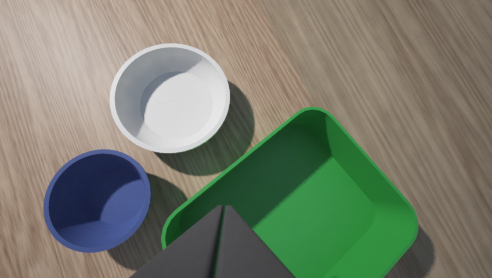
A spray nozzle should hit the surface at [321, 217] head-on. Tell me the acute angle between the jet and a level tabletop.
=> about 90°
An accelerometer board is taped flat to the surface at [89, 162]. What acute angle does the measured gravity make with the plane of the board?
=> about 18°
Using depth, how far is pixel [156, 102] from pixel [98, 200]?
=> about 107 mm
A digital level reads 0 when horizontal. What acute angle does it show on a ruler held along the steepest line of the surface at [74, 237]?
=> about 74°
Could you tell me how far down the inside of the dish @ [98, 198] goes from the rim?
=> about 30 mm
